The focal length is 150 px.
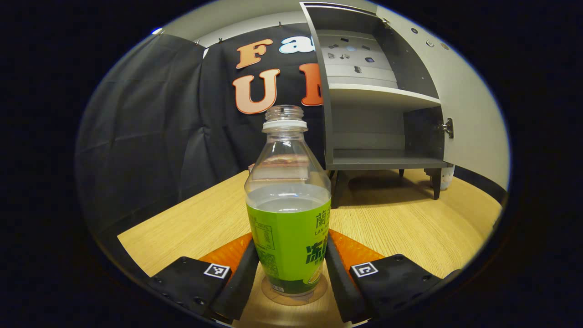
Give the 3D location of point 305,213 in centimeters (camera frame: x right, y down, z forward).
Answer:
(1.0, 3.4, 8.6)

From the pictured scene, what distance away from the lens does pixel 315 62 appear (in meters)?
0.61

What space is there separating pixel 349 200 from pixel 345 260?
32.9 cm

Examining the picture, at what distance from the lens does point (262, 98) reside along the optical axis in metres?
0.75

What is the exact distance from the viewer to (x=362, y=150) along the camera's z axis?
47.1 centimetres

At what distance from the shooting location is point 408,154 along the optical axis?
364 millimetres

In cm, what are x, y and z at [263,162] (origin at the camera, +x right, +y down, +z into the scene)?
(-1.9, -0.2, 10.3)

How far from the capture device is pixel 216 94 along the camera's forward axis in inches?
31.44

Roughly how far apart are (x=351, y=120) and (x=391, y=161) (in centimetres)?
27.8

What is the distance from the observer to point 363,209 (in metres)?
0.32

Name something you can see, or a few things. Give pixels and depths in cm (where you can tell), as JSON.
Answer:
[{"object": "grey cabinet", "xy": [377, 157]}, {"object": "round coaster", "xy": [315, 292]}, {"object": "clear bottle", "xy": [288, 214]}, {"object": "wooden table", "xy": [401, 228], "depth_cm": 21.2}]

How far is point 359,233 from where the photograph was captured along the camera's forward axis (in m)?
0.23

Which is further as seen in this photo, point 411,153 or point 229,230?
point 411,153

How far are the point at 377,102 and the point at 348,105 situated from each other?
0.11 m

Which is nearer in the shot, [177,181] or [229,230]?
[229,230]

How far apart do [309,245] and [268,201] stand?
1.87 inches

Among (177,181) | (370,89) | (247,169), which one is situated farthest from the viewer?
(247,169)

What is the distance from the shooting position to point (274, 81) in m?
0.70
